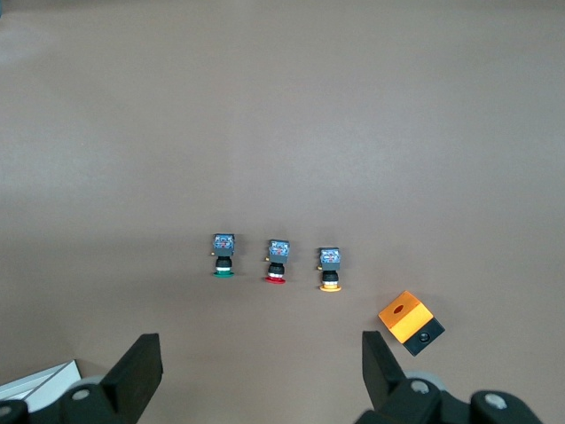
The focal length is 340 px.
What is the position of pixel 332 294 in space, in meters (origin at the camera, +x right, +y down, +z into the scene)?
(0.093, 0.156, 0.643)

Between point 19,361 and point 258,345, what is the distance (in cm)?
45.9

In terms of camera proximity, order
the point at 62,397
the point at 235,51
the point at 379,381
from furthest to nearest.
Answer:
1. the point at 235,51
2. the point at 379,381
3. the point at 62,397

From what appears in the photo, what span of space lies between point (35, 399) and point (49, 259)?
0.236 meters

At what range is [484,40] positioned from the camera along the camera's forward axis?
60.8cm

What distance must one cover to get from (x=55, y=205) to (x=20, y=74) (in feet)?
0.801

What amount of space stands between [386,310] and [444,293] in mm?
117

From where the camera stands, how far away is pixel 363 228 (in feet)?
2.076

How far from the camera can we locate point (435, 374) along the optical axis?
650 millimetres

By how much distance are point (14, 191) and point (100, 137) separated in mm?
192

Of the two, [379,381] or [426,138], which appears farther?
[426,138]

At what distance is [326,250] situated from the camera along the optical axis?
61.3 cm

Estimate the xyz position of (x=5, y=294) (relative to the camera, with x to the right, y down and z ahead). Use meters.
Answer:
(-0.524, 0.157, 0.646)

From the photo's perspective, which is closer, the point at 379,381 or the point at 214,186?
the point at 379,381

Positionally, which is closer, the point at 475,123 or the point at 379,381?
the point at 379,381

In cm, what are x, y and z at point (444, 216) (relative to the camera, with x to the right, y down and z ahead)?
(30.0, 0.9, 63.0)

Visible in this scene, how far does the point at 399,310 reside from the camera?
1.973 ft

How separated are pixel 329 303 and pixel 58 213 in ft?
1.748

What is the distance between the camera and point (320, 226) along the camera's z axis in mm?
634

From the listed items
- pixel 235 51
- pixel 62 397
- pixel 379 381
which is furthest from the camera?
pixel 235 51

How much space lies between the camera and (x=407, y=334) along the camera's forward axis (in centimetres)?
56.7

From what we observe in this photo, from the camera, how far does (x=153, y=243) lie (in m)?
0.639

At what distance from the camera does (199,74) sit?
616mm
